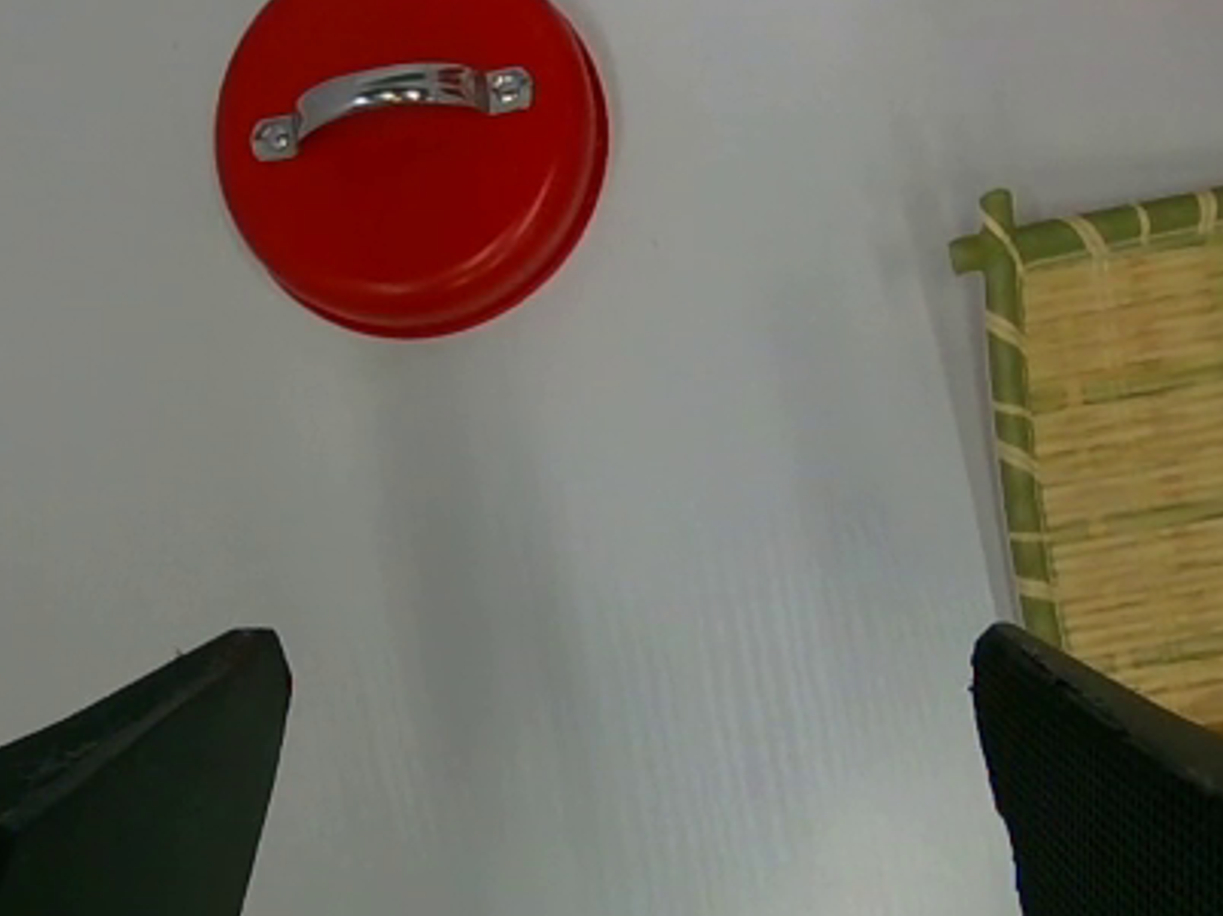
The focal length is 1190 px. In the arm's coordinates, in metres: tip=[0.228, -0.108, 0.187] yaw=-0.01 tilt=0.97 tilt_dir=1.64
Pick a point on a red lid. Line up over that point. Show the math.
Red lid: pixel (409, 104)
Where the gripper would land: (700, 635)
Error right in the image ≈ -0.070 m
Error up in the image ≈ 0.134 m
Image right, in the arm's axes = (cos(yaw), sin(yaw)) = (cos(-0.01), sin(-0.01)) = (1.000, -0.010)
Image up, in the arm's axes = (-sin(yaw), cos(yaw)) = (0.010, 1.000)
Move = error right × image right + error up × image up = -0.070 × (1.000, -0.010) + 0.134 × (0.010, 1.000) = (-0.069, 0.135) m
Target = tip + move = (0.228, -0.108) + (-0.069, 0.135) = (0.159, 0.027) m
Distance to move = √((-0.069)² + 0.135²) = 0.152 m
Lined up already (within 0.02 m)? 0.152 ≥ 0.02, so no
